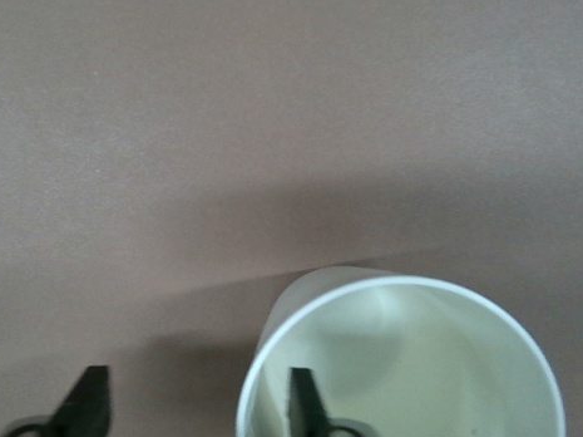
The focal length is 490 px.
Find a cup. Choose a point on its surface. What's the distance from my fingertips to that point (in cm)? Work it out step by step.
Where the fingertips would meet: at (197, 408), depth ~ 16.4 cm
Cup: at (415, 357), depth ~ 18.1 cm
Forward = object depth - fingertip depth = 18.1 - 16.4 = 1.7 cm
Right of the fingertips ~ 8.0 cm
Down from the fingertips ~ -1.3 cm
Total distance = sqrt(forward**2 + right**2 + down**2) = sqrt(1.7**2 + 8.0**2 + (-1.3)**2) = 8.3 cm
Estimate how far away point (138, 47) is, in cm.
19.0
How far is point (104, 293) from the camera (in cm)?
19.6
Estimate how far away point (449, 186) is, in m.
0.193
